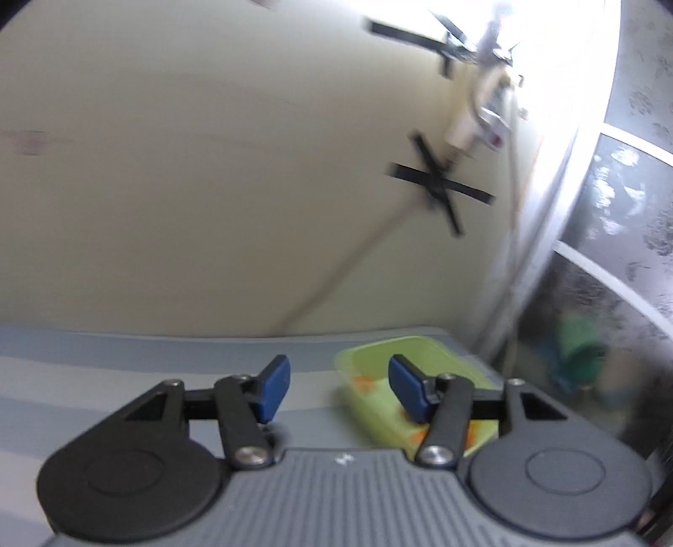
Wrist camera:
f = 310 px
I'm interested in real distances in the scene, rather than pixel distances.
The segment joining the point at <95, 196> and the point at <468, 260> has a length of 0.593 m.
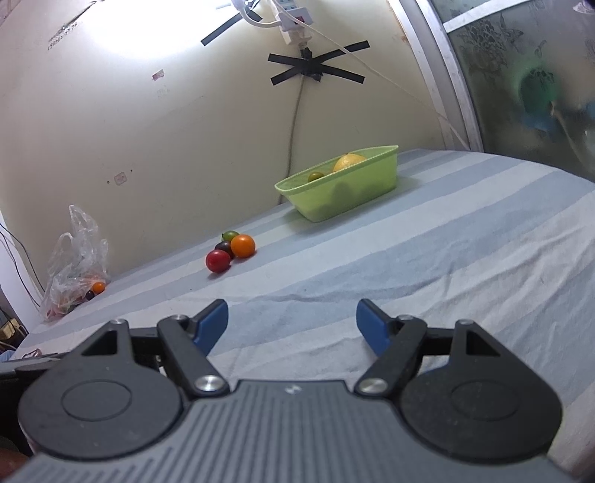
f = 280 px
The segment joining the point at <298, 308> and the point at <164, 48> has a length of 0.635 m.
